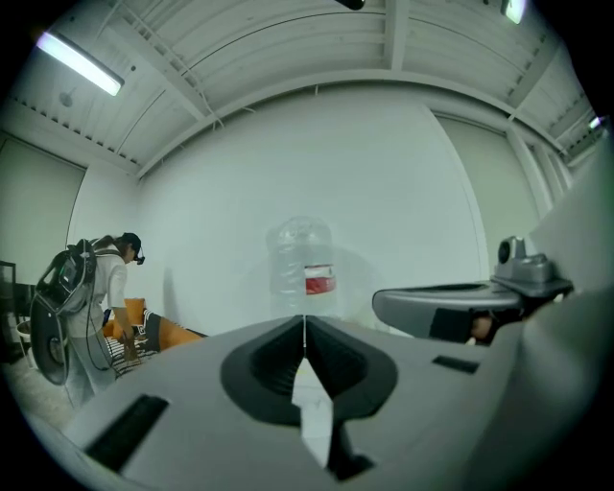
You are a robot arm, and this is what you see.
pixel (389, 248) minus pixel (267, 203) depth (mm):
-199
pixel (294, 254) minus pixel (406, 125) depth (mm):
-268
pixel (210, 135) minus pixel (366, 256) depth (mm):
506
